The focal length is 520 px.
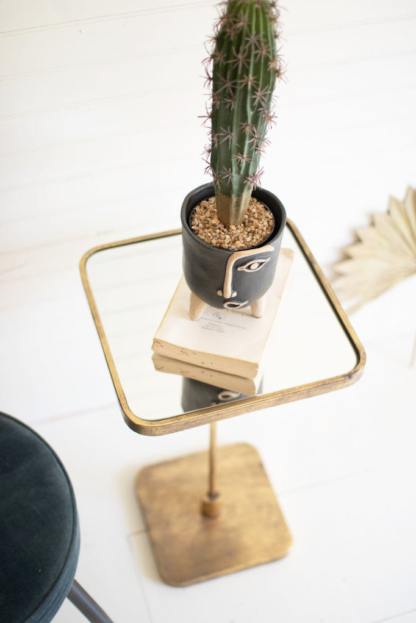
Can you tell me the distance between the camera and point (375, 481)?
1433 mm

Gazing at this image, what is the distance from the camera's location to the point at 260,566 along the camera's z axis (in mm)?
1293

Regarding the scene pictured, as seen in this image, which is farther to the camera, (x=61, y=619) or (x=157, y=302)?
(x=61, y=619)

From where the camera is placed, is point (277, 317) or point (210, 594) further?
point (210, 594)

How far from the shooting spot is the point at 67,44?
2.79 ft

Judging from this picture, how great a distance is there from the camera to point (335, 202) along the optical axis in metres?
1.24

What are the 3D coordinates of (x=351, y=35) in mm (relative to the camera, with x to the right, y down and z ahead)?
(258, -497, 944)

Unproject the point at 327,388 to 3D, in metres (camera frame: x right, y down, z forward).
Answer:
(0.19, 0.12, 0.84)

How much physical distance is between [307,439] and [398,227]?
64 centimetres

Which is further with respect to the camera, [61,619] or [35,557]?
[61,619]

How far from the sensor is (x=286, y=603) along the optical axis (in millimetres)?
1235

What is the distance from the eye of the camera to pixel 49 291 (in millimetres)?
1223

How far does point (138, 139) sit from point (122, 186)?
108 mm

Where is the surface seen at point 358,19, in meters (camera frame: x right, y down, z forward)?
(0.27, -0.52, 0.93)

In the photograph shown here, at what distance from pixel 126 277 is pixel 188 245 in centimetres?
33

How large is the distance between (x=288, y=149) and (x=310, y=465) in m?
0.86

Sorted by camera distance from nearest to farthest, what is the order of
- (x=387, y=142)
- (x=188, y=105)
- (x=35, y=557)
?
1. (x=35, y=557)
2. (x=188, y=105)
3. (x=387, y=142)

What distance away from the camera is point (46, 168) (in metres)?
1.00

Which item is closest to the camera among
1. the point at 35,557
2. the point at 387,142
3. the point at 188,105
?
the point at 35,557

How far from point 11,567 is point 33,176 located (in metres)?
0.68

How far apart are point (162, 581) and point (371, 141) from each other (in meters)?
1.13

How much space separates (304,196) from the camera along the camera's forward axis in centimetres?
120

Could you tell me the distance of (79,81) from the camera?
0.89m
